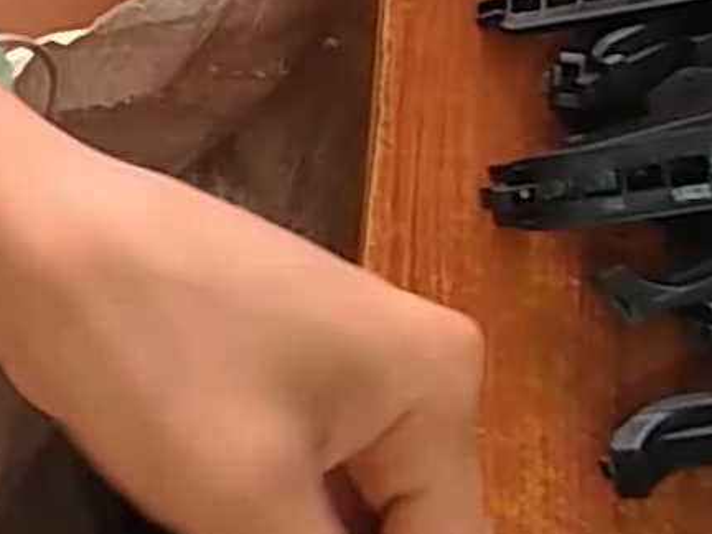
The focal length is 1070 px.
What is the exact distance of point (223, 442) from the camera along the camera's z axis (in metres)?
0.156

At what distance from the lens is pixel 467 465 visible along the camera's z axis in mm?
178

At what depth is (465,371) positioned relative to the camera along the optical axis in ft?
0.584

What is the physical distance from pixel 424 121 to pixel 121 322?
13.7cm

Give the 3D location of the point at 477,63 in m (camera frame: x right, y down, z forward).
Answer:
(0.032, -0.053, 0.283)

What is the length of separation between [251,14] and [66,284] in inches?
7.26

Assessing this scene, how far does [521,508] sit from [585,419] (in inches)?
1.05

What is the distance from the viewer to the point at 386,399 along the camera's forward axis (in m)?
0.172

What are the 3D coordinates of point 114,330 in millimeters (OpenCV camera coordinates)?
(-37, 10, 161)

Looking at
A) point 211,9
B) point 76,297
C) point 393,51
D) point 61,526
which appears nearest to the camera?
point 76,297

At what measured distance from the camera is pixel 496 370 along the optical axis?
0.870 ft

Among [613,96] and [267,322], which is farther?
[613,96]

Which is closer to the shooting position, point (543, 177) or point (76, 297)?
point (76, 297)

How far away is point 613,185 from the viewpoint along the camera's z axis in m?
0.255

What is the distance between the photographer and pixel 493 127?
0.913 ft

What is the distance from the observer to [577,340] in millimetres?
268

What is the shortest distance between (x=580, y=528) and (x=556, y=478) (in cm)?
1.2

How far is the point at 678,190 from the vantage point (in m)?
0.253

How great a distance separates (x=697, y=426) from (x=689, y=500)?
21mm

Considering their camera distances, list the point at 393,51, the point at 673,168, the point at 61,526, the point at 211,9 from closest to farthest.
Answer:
the point at 673,168 < the point at 393,51 < the point at 211,9 < the point at 61,526

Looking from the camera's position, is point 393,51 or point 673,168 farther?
point 393,51

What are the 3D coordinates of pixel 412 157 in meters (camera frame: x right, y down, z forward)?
(0.014, -0.028, 0.276)

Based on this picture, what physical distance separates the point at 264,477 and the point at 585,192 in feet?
0.421
